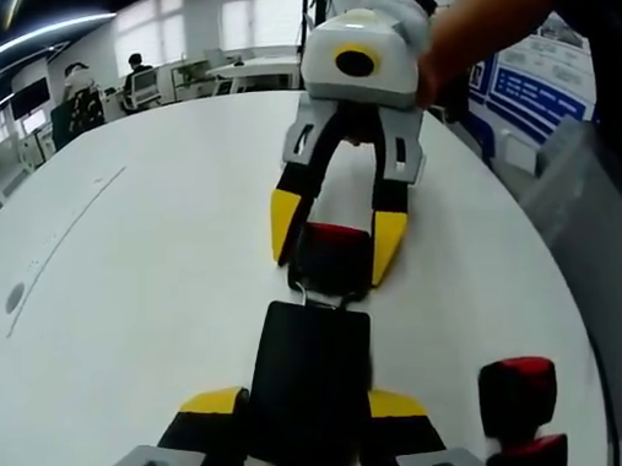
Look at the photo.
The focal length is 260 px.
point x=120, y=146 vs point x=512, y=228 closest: point x=512, y=228
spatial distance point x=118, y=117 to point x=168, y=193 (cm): 404.7
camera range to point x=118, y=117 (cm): 277.9
